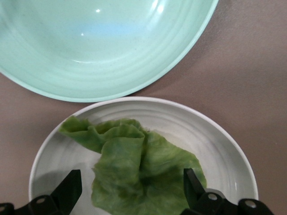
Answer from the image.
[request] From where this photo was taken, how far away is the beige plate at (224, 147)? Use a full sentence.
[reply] The estimated depth of the beige plate at (224, 147) from the camera is 0.139m.
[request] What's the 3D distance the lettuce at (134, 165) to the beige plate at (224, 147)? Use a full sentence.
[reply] Measured point to point, the lettuce at (134, 165) and the beige plate at (224, 147) are 0.074m apart.
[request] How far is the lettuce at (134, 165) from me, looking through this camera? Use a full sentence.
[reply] Looking through the camera, the lettuce at (134, 165) is about 0.141m away.
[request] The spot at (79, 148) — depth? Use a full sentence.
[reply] Along the camera's viewing axis, the spot at (79, 148) is 0.158m out.
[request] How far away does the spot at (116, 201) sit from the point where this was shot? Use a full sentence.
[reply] In camera coordinates, the spot at (116, 201) has a depth of 0.153m.
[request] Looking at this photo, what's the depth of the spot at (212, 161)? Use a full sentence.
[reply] Along the camera's viewing axis, the spot at (212, 161) is 0.149m out.
